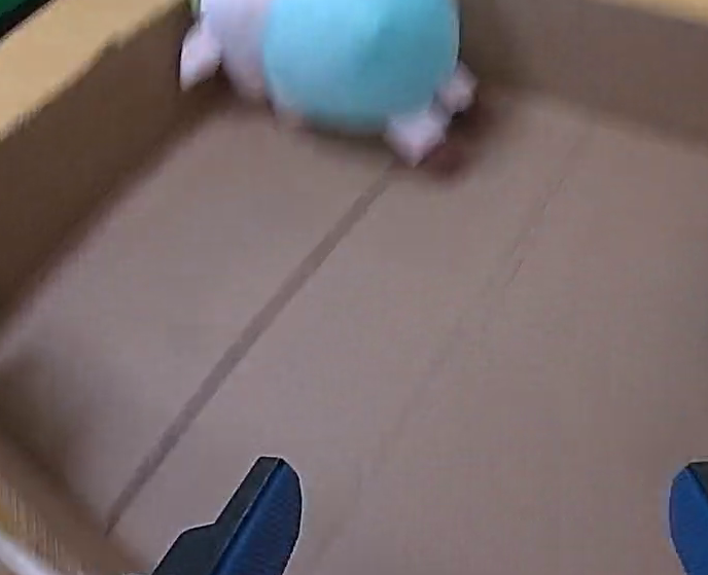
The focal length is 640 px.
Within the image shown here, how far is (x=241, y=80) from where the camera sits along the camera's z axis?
393 millimetres

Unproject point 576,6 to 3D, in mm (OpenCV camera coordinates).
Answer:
(125, -167, 326)

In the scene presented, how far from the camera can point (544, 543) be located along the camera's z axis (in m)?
0.212

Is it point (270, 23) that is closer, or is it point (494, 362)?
point (494, 362)

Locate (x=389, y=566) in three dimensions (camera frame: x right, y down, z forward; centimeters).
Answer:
(1.0, 10.4, 21.9)

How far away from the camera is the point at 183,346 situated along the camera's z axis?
302 mm

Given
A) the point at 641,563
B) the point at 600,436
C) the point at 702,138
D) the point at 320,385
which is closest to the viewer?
the point at 641,563

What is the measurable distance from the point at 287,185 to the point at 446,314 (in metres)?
0.130

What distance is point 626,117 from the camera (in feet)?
1.138

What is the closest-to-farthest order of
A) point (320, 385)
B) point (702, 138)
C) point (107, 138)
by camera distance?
point (320, 385) → point (702, 138) → point (107, 138)

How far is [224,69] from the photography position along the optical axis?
39.4 centimetres

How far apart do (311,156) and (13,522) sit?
263 mm

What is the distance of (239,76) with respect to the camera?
1.276ft

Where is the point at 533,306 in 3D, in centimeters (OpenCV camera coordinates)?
(8.1, 0.8, 27.7)

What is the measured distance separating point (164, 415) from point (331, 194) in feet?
0.490

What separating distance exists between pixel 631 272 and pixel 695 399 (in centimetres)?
7.2

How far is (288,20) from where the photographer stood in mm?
332

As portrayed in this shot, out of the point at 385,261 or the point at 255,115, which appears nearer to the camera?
the point at 385,261

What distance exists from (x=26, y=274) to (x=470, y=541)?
304 mm

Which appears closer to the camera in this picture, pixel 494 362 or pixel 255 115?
pixel 494 362

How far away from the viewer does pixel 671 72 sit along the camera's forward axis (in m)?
0.315

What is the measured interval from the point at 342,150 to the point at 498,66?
0.119 metres

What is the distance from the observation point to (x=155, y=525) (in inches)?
9.73
